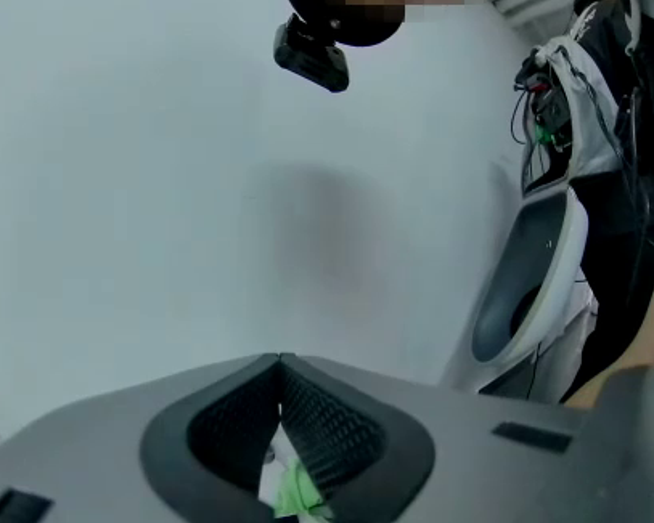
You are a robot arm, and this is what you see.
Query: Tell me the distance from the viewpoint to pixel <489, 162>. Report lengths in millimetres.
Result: 577 millimetres
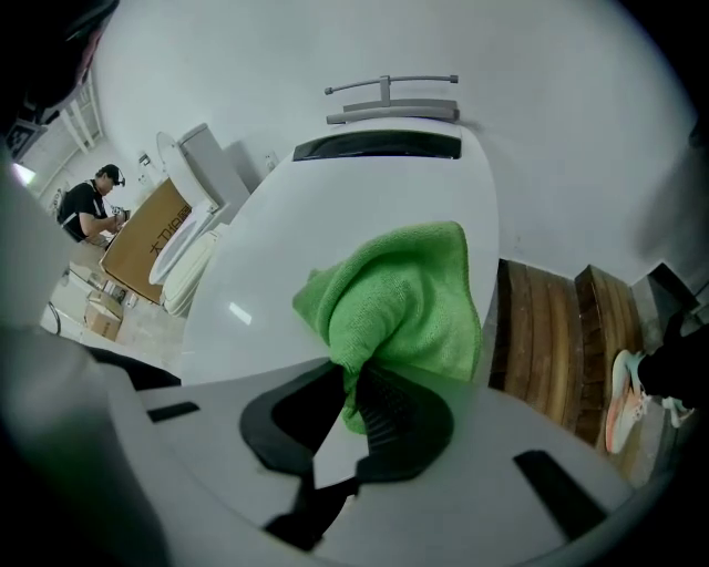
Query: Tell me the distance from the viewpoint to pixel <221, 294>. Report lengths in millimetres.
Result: 190 millimetres
